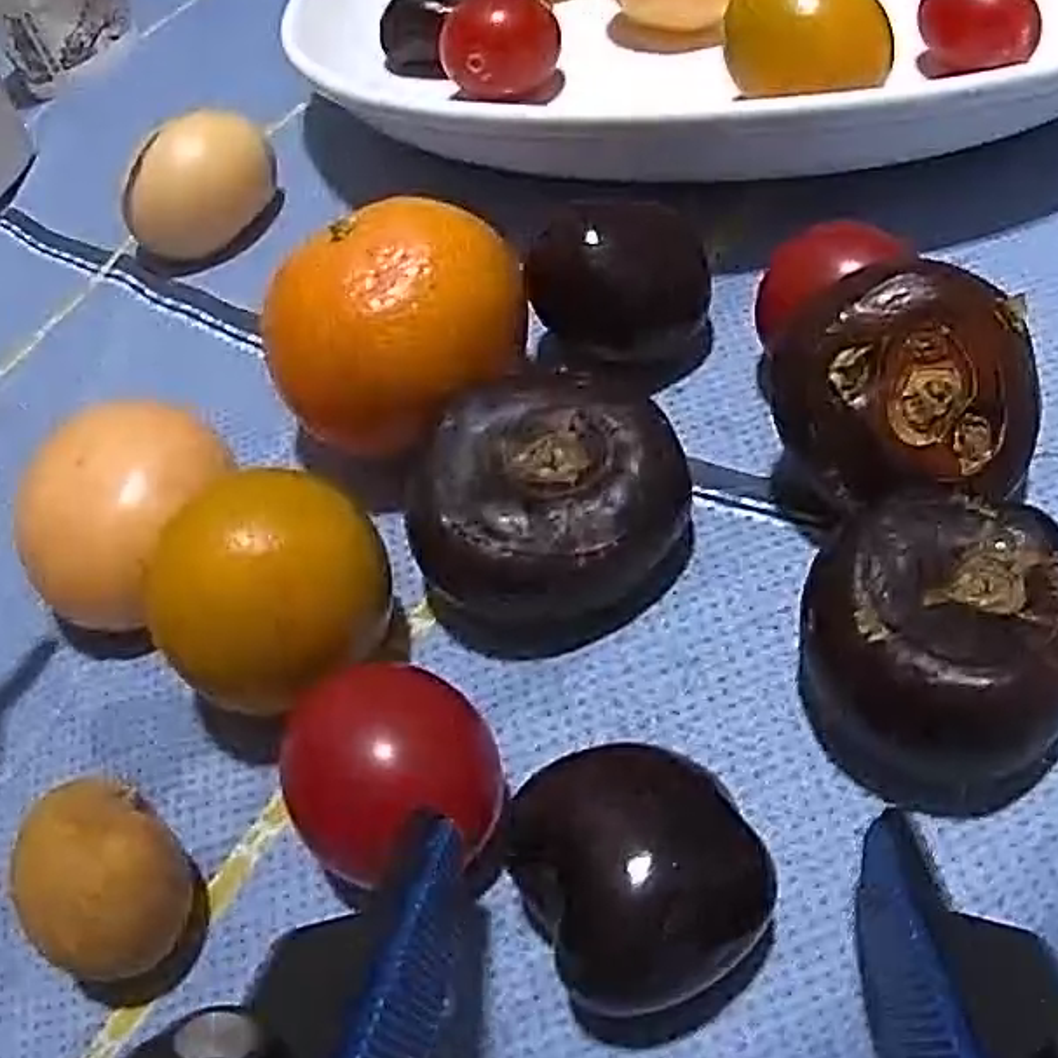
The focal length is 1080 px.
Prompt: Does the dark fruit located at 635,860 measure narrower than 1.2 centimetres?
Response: No

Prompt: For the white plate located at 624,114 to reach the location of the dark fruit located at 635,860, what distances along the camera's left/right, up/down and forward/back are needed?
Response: Right 0.4 centimetres, down 11.5 centimetres, back 7.2 centimetres

